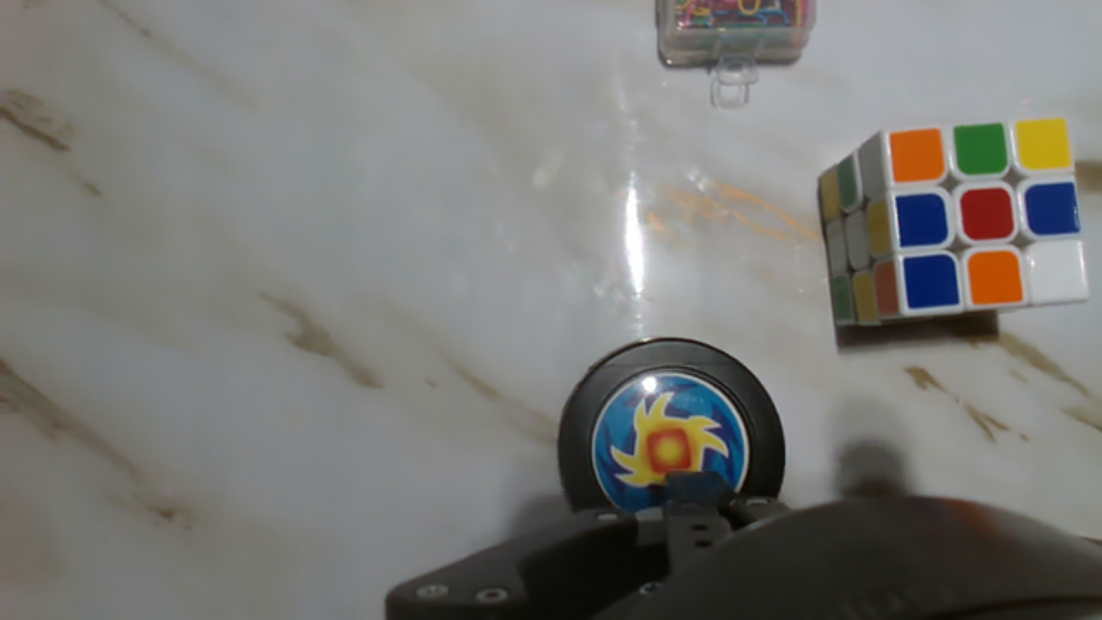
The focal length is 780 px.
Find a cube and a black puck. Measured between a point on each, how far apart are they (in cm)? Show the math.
Cube: pixel (1054, 257), depth ≈ 22.2 cm
Black puck: pixel (672, 412), depth ≈ 24.9 cm
Gap in the image plane ≈ 11.5 cm
Depth gap = 24.9 - 22.2 = 2.7 cm
Distance = √(gap in the image plane² + depth gap²) = √(11.5² + 2.7²) = 11.8 cm
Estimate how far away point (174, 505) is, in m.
0.28
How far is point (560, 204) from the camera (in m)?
0.28
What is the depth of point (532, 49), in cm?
29.0
